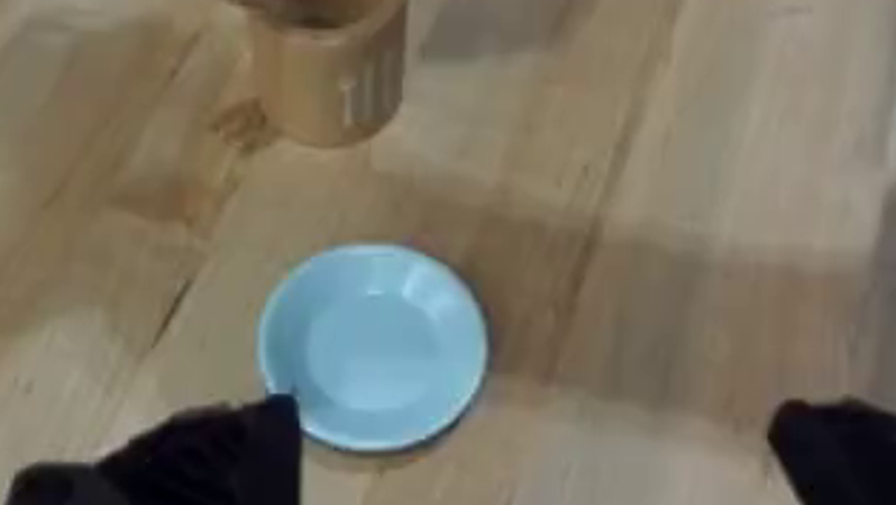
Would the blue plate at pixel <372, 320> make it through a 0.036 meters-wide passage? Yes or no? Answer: no
